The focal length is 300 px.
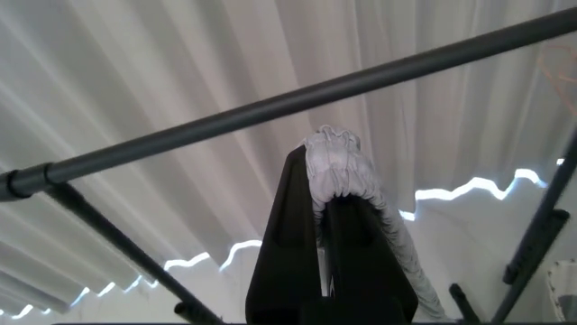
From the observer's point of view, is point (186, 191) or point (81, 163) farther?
point (186, 191)

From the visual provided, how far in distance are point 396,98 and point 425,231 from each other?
0.658 m

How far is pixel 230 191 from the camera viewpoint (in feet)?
4.036

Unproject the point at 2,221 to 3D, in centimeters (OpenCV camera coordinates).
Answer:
(-114.7, 23.4, 115.3)

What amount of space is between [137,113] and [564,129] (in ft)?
5.407

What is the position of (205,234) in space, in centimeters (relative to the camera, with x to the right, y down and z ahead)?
(-38.6, 33.0, 136.0)

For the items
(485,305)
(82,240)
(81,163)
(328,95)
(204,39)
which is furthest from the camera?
(82,240)

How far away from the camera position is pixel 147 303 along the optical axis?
1415mm

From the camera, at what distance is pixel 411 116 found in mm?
1061

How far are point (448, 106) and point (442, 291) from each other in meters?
0.710

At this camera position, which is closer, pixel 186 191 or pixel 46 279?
pixel 186 191

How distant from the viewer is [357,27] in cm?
85.0

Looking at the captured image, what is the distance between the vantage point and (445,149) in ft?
4.040

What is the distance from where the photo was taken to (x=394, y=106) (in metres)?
1.053

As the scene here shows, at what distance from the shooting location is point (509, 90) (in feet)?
3.519

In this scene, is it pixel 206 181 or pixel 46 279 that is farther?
pixel 46 279

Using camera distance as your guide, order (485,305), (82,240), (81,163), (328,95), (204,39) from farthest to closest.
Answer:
1. (82,240)
2. (485,305)
3. (204,39)
4. (81,163)
5. (328,95)

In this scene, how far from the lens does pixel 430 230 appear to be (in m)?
1.325

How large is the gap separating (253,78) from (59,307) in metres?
1.590

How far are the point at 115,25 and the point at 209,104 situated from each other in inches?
12.92

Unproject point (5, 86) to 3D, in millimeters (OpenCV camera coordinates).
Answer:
(-799, -217, 814)

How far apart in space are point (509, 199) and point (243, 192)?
1203 mm

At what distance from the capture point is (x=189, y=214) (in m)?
1.265
